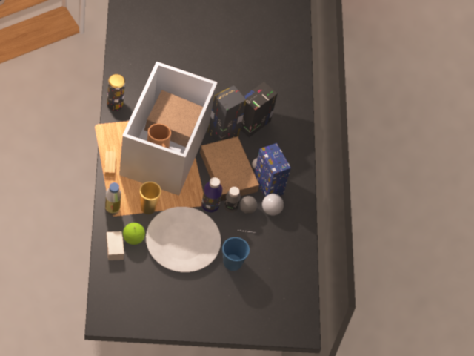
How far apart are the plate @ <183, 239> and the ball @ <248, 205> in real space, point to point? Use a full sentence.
From the plate @ <183, 239> to the ball @ <248, 205> it is 0.23 meters.
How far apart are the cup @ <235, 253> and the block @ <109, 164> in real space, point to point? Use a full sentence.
From the cup @ <235, 253> to the block @ <109, 164> it is 0.49 meters.
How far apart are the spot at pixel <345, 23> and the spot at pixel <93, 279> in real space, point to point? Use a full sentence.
From the spot at pixel <345, 23> to the spot at pixel <93, 279> it is 2.28 meters.
